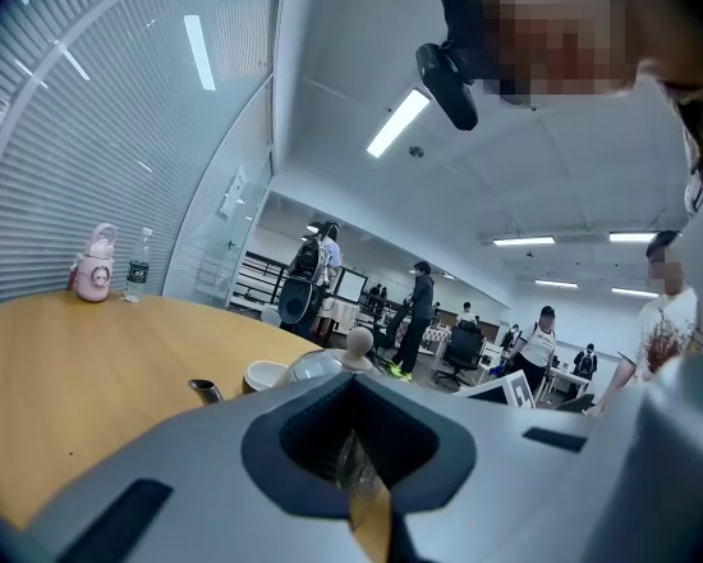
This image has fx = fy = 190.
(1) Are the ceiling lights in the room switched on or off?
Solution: They are switched on.
(2) If you stretched a string from the spot at pixel (345,288) straight to the spot at pixel (421,178), how long would it be?
Solution: 2.85 meters
(3) What is the Euclidean distance between the spot at pixel (478,287) and the spot at pixel (271,156)?
Solution: 5.73 meters
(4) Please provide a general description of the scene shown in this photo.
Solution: The photo shows a tilted, wide-angle view of a large indoor workspace, with grey equipment filling the foreground. On the left, a wooden table holds a pink bottle and a clear plastic bottle beside a ribbed, glossy partition, while a transparent pot with a round-knobbed lid is partly visible near the centre. Several people stand in the background among desks and chairs.
(5) Is distance camera to the kettle at (325,366) smaller than 0.2 meters?
Solution: Yes
(6) how far is the spot at pixel (256,357) from the kettle at (325,366) in real life
Solution: 0.45 meters
